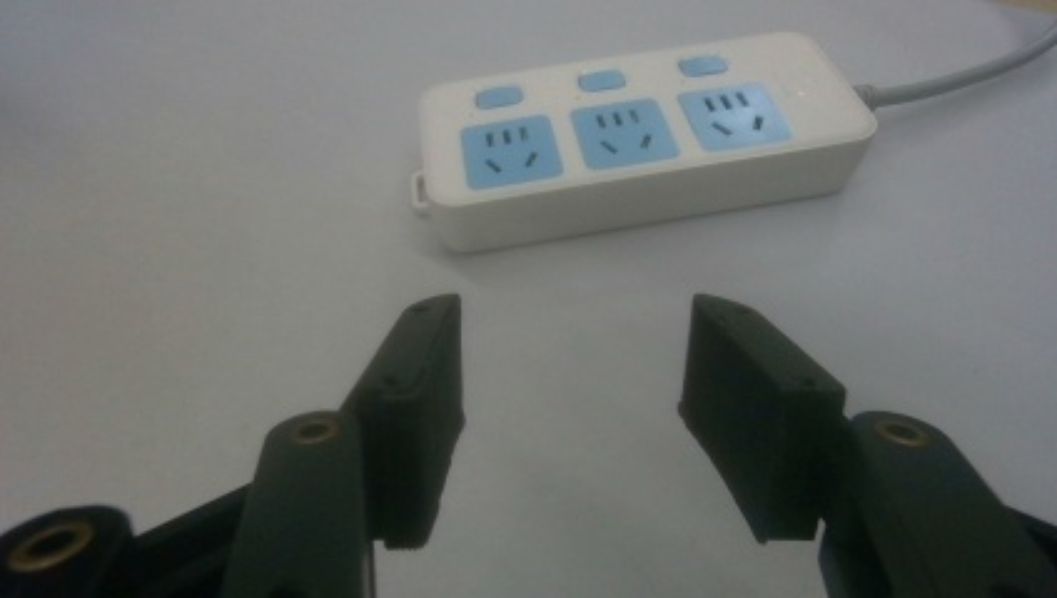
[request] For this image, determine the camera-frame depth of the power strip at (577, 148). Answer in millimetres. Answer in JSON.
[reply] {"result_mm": 197}
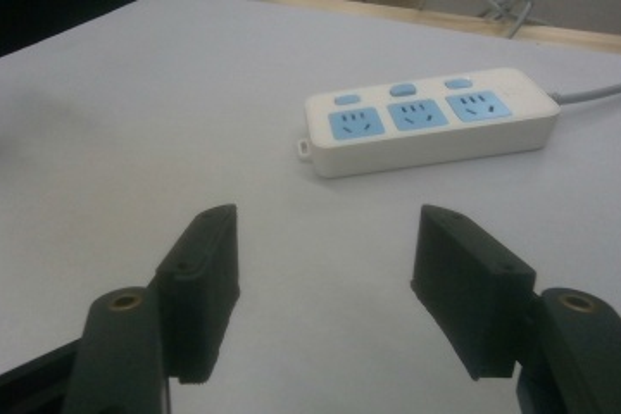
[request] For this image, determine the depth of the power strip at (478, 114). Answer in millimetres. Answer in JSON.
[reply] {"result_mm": 249}
